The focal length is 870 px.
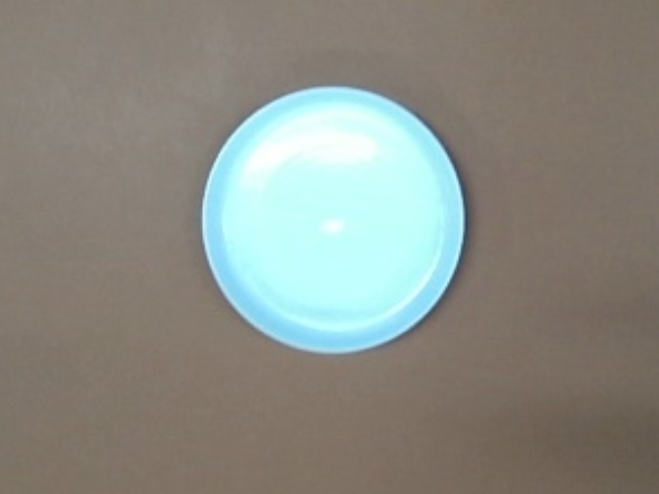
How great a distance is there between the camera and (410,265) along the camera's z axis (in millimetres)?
614

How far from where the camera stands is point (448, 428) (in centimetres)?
62.5

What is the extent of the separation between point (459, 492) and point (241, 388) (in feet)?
0.592

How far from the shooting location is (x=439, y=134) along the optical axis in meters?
0.615

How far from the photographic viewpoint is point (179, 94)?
64.0 cm

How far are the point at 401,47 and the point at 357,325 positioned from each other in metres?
0.199

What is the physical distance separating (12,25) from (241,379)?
310mm

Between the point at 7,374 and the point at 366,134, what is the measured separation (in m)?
0.331

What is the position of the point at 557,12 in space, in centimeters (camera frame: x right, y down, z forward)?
(15.8, -16.2, 59.9)

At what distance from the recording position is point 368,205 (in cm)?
61.4

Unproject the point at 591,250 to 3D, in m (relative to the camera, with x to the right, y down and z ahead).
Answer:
(0.186, 0.003, 0.604)

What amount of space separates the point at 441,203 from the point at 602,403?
18.6cm

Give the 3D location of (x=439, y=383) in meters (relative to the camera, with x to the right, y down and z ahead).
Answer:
(0.081, 0.101, 0.625)

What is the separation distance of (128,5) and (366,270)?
10.12 inches

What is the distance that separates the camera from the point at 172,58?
63.9 cm

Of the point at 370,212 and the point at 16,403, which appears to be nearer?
the point at 370,212

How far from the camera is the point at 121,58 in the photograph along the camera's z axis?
645mm

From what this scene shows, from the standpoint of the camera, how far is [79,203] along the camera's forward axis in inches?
25.81

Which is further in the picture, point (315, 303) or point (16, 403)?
point (16, 403)

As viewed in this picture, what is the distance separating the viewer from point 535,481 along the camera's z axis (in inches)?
24.34

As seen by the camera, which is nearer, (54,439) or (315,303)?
(315,303)
